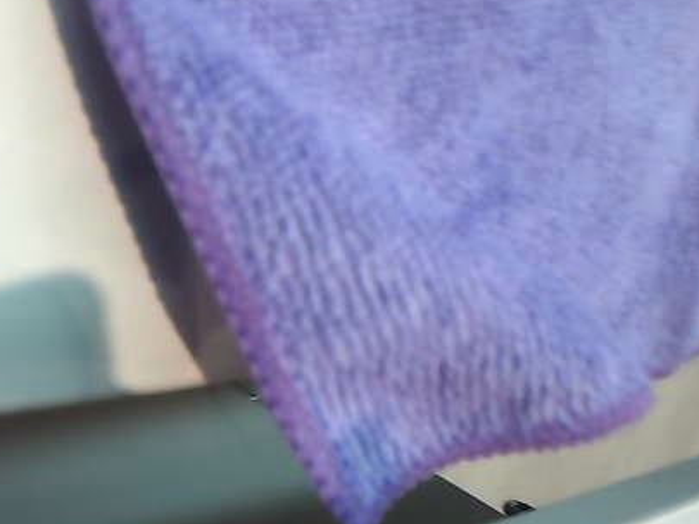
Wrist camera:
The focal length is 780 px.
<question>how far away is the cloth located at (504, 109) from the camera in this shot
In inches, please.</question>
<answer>roughly 5.2 in</answer>
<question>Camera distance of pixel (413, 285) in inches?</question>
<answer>roughly 4.6 in</answer>
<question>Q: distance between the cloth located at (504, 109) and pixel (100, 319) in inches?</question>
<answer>roughly 2.9 in</answer>
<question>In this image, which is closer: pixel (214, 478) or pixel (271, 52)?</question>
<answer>pixel (271, 52)</answer>
